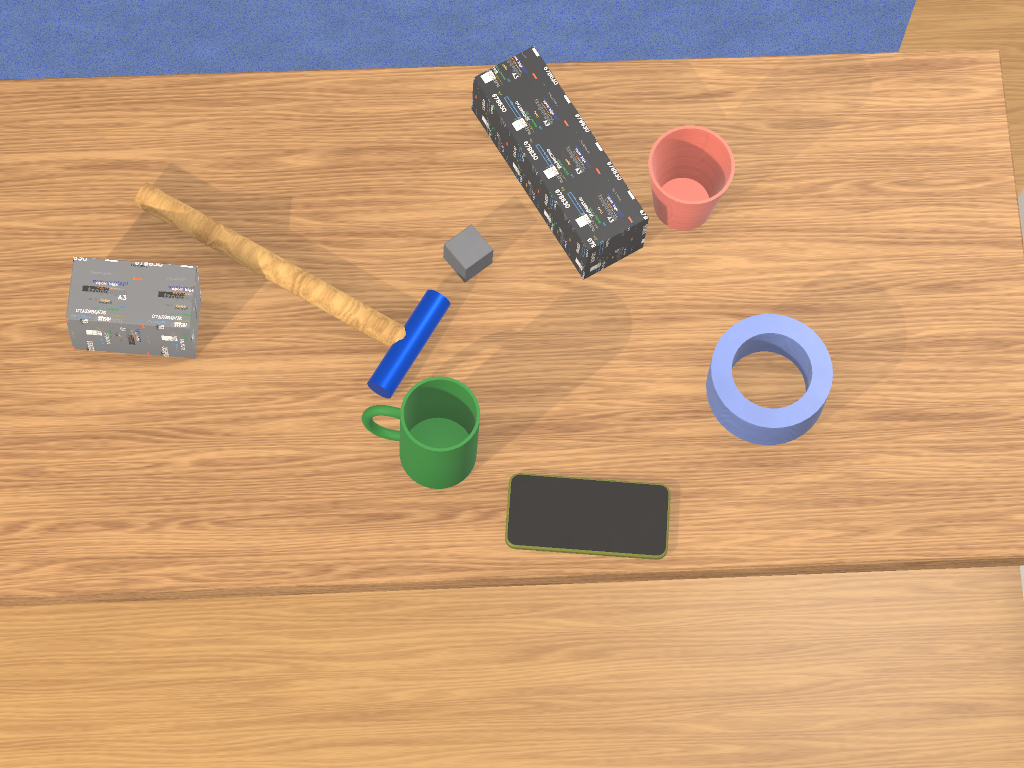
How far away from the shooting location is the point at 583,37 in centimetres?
364.6

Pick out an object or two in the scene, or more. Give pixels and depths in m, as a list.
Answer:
- cup [689, 175]: 3.049 m
- box [559, 162]: 2.980 m

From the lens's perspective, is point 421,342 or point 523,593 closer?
point 421,342

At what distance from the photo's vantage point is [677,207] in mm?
2968

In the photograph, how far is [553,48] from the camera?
3668 millimetres

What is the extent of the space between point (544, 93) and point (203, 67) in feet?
2.535

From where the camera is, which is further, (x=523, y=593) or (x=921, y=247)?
(x=523, y=593)

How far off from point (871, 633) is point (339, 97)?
0.924m

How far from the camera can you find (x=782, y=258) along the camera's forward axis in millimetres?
3032

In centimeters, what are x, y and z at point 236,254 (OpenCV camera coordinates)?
(-26.3, -12.4, 298.7)

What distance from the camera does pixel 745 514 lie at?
2.938 metres

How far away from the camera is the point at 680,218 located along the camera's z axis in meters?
3.000

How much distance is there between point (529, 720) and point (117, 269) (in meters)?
0.833

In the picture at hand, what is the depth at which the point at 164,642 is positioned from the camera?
349.1cm

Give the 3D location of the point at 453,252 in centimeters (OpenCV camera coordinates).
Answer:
(-5.6, -12.5, 298.4)

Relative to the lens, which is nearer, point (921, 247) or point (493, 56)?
point (921, 247)

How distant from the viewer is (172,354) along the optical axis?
2964 millimetres

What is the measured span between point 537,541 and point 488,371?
17.8 cm
